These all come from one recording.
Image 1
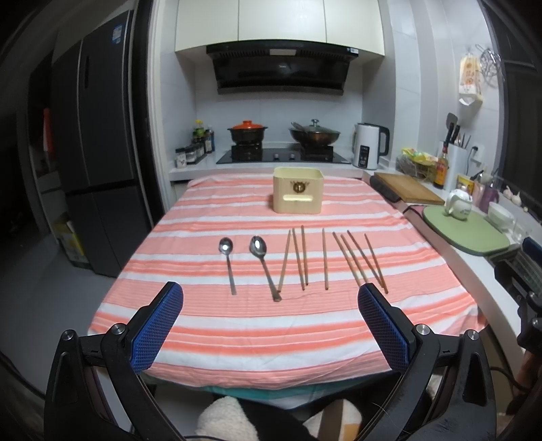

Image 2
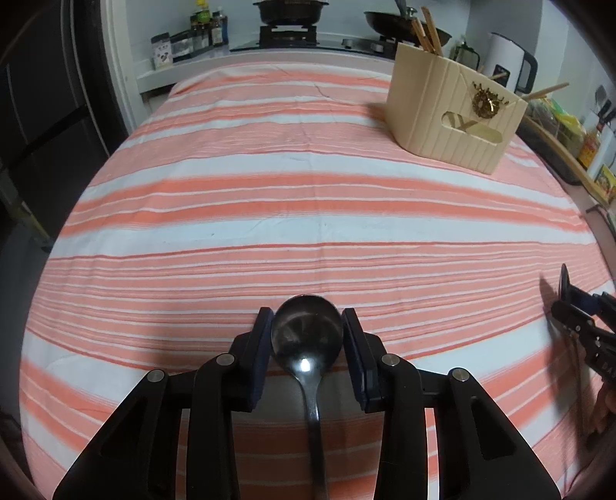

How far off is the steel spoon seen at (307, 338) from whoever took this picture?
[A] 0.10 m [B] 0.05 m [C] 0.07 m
A
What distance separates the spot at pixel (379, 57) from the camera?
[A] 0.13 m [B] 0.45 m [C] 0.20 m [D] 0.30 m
B
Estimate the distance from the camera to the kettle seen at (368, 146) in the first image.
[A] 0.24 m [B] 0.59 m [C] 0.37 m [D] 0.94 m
D
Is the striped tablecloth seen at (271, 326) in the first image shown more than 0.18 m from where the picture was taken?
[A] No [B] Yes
B
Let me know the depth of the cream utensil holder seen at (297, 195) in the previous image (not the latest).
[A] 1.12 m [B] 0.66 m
B
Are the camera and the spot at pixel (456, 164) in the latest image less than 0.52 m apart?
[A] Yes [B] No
A
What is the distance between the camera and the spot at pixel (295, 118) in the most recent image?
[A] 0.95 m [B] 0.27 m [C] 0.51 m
B
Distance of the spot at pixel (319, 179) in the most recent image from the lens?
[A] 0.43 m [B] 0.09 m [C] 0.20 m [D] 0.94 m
C
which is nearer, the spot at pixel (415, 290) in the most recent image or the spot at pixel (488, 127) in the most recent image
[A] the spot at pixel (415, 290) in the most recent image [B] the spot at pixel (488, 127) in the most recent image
A
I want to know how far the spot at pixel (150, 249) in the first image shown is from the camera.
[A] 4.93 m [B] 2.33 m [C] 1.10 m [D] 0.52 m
D
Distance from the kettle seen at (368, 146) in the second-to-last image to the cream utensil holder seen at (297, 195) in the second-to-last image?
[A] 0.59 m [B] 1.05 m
A
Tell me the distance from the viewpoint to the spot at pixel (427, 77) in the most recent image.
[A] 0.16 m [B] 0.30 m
A
